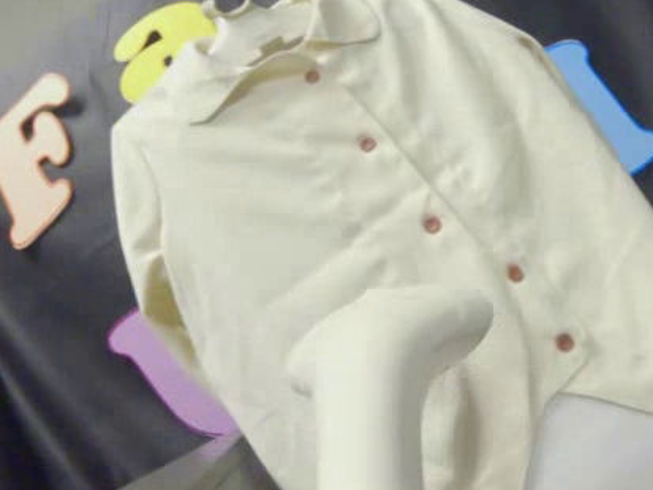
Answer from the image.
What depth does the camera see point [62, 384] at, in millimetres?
It's about 776 mm away.
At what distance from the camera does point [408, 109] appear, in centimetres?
Close to 45.4 cm.
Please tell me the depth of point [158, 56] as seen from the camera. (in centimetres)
88.1 cm, roughly.
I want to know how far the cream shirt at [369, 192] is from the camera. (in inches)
It's about 17.0 in away.
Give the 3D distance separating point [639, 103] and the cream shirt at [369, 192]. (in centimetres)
I get 66.8 cm.
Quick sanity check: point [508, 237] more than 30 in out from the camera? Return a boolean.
False
